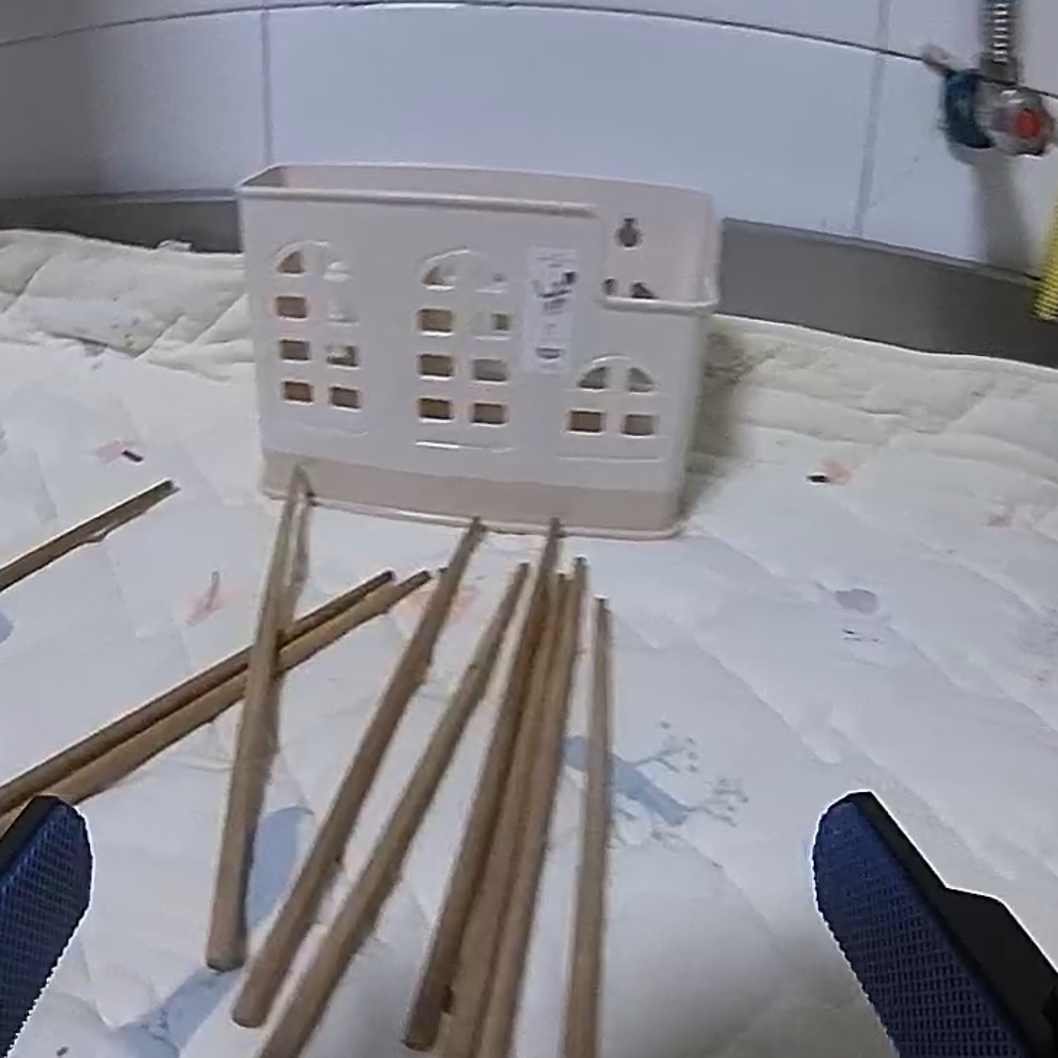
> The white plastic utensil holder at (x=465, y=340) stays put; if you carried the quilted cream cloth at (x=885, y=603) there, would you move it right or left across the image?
left
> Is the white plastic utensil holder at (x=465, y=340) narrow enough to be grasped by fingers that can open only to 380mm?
yes
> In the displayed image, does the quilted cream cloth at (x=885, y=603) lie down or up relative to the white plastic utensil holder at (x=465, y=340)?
down
